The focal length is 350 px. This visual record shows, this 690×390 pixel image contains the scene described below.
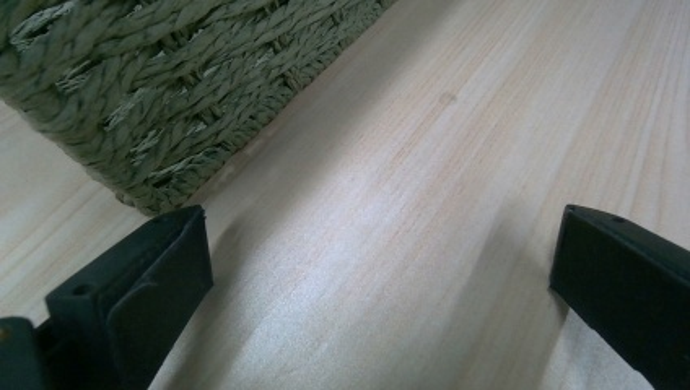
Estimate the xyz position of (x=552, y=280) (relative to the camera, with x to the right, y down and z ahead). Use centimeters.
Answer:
(5.6, 2.3, 9.5)

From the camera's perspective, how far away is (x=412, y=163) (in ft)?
0.372

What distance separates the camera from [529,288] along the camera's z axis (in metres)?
0.096

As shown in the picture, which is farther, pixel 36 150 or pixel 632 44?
pixel 632 44

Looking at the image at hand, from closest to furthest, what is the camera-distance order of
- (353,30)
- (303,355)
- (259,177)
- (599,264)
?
1. (599,264)
2. (303,355)
3. (259,177)
4. (353,30)

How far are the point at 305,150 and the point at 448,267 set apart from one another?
5.7 cm

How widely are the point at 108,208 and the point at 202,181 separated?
29mm

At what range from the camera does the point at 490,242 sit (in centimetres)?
10.2

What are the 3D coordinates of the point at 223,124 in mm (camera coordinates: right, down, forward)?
(-34, -20, 100)

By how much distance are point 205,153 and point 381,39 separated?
82 millimetres

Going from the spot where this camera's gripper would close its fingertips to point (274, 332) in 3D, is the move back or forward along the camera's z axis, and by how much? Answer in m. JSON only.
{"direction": "back", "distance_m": 0.023}

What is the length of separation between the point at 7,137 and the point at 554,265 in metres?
0.172

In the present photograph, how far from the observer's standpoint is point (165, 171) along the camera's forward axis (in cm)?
9.2

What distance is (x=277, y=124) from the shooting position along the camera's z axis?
11.9 cm

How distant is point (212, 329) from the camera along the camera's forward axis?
9.1 centimetres

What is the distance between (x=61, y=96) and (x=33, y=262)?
0.202 feet

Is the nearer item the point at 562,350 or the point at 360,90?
the point at 562,350

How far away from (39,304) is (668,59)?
222 mm

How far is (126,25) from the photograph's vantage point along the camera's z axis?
0.217 feet

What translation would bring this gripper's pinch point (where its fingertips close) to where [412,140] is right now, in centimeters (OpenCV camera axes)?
(1.3, -2.6, 0.4)

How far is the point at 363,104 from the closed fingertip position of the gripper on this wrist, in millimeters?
41

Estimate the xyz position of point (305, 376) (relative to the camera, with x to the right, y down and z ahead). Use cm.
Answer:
(-1.0, 4.4, 8.6)

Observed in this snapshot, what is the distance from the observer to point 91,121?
6.9 cm

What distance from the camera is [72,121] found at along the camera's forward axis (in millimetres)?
66

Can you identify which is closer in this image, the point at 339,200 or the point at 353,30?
the point at 339,200

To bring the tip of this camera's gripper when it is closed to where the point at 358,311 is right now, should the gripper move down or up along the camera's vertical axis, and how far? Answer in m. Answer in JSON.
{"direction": "down", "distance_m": 0.023}

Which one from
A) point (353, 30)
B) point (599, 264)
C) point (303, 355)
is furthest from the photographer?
point (353, 30)
